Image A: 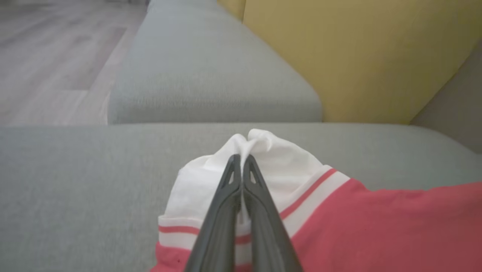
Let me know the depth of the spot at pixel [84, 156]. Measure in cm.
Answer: 20.3 centimetres
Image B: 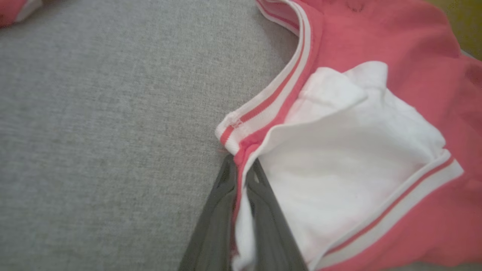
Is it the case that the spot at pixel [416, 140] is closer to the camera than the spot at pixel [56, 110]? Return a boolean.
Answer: false
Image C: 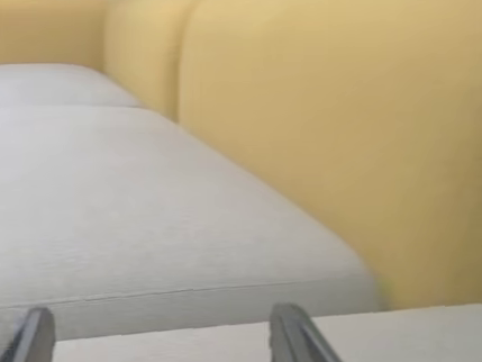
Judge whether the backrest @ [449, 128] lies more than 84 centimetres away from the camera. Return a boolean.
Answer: false
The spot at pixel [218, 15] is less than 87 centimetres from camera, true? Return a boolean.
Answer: false
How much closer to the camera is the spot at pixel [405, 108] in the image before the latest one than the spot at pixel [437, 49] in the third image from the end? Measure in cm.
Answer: 28.6 centimetres
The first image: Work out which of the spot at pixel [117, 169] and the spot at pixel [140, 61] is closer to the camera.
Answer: the spot at pixel [117, 169]
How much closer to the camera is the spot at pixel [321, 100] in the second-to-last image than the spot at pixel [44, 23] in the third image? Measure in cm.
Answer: 252.2 centimetres
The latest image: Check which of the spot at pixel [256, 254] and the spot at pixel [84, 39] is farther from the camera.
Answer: the spot at pixel [84, 39]
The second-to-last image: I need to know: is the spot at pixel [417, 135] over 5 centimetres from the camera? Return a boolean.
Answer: true
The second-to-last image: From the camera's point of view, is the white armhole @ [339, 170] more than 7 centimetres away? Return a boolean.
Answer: true
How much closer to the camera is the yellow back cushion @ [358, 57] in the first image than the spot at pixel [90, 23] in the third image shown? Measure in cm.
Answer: 220.6 centimetres
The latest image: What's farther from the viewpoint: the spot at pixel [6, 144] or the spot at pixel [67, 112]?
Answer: the spot at pixel [67, 112]
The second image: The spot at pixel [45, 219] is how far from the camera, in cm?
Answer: 6.9 centimetres
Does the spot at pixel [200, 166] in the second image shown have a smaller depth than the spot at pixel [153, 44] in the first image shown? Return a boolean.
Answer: true
